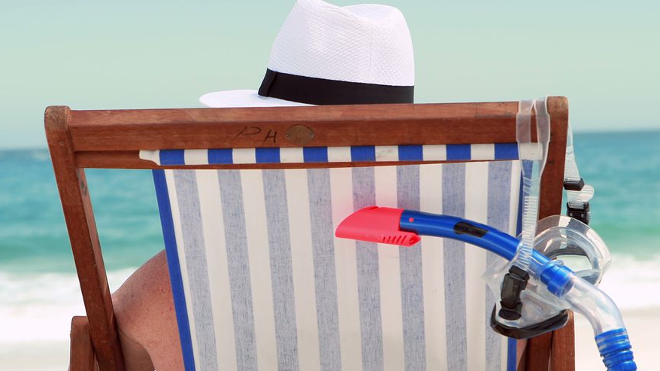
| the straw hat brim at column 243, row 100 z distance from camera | 144 centimeters |
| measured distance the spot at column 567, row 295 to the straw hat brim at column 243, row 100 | 53 centimeters |
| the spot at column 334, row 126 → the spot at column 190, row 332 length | 30 centimeters |
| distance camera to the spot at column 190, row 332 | 129 centimeters |
